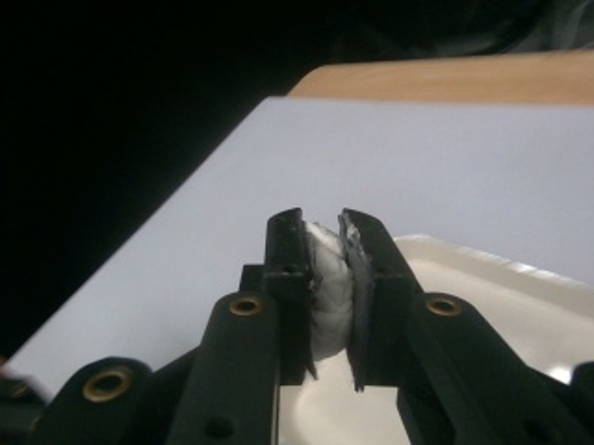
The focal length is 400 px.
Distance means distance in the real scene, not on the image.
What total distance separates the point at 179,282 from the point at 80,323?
130 mm

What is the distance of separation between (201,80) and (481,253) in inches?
30.56

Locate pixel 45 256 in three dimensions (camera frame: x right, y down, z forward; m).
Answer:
(-0.467, 0.064, 0.727)

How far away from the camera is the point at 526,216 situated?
25.9 cm

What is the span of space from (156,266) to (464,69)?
380 millimetres

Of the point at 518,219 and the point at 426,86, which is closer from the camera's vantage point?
the point at 518,219

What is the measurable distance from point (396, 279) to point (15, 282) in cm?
83.3

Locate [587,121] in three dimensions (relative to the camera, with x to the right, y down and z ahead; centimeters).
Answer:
(20.1, -7.0, 28.5)

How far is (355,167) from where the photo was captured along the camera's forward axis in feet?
1.218

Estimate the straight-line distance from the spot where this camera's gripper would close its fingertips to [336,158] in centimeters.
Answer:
29.2

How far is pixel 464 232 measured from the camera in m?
0.272

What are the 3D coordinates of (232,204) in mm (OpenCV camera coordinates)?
(-69, -19, 428)

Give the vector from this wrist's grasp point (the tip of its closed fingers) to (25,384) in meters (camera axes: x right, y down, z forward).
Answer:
(-0.124, 0.065, 0.059)

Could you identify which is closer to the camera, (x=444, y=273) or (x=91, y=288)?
(x=444, y=273)

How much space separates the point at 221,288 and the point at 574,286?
25.2 cm

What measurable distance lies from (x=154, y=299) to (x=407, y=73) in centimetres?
37.1

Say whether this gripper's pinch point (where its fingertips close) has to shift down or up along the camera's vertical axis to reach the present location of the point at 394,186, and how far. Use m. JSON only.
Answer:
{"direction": "up", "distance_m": 0.036}

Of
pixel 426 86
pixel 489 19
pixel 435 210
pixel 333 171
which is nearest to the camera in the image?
pixel 435 210

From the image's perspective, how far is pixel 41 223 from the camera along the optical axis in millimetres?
715

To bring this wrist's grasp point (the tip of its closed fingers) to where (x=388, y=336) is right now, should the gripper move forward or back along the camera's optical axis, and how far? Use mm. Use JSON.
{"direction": "back", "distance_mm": 32}

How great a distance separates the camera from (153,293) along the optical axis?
1.285 feet

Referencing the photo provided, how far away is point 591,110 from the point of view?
289mm

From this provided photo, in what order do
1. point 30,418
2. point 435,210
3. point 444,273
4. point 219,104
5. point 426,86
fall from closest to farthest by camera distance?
point 30,418
point 444,273
point 435,210
point 426,86
point 219,104

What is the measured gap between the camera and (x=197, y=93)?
86.4 cm

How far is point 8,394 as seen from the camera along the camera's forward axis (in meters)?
0.169

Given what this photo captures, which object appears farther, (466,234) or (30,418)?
(466,234)

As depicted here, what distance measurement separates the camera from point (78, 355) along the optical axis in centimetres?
38.5
